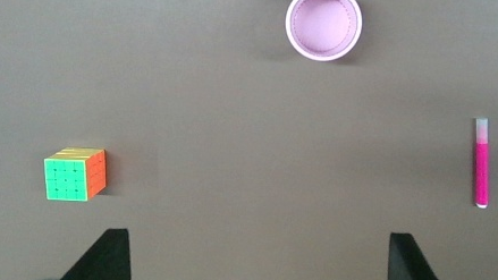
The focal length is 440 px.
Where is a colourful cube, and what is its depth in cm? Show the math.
Location: (75, 176)
Edges: (75, 147), (75, 200)
Span in pixels = 200 - 147 = 53 px
Physical span: about 7.7 cm
Depth = focal length * physical span / span in pixels = 440 * 7.7 / 53 = 63.9 cm
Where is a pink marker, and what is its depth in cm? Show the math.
Location: (481, 122)
Edges: (481, 118), (481, 208)
Span in pixels = 208 - 118 = 90 px
Physical span: about 13.1 cm
Depth = focal length * physical span / span in pixels = 440 * 13.1 / 90 = 64.0 cm
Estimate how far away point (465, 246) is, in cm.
65.5
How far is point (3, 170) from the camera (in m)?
0.677
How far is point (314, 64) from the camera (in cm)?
62.7
